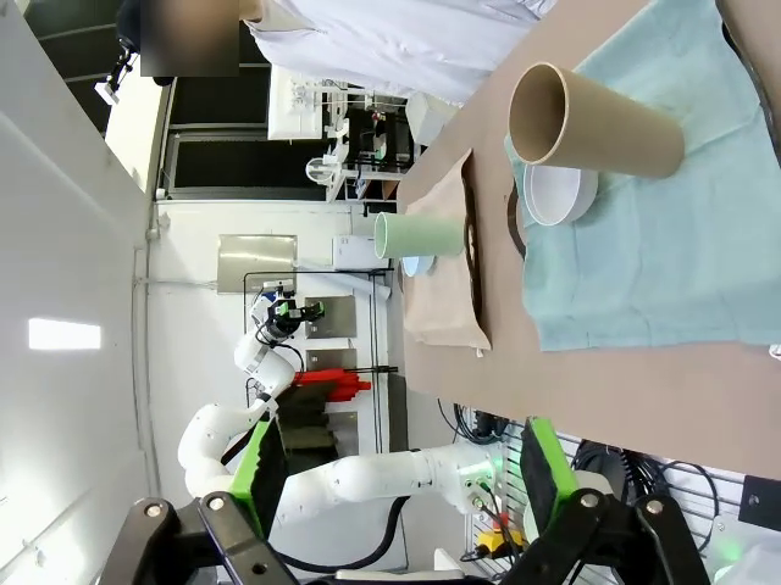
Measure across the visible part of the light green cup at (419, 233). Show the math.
True size ≈ 7.6 cm
Edges: (419, 215), (419, 255)
Apparent size = 255 - 215 = 40 px
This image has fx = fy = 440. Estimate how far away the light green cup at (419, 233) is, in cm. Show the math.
Distance from the camera = focal length · true size / apparent size = 440 · 7.6 / 40 = 83.6 cm
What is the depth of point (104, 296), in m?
2.795
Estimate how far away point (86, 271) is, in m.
2.462
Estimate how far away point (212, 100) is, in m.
3.934
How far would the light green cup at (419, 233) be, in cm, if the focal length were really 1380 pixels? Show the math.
Distance from the camera = focal length · true size / apparent size = 1380 · 7.6 / 40 = 262.2 cm
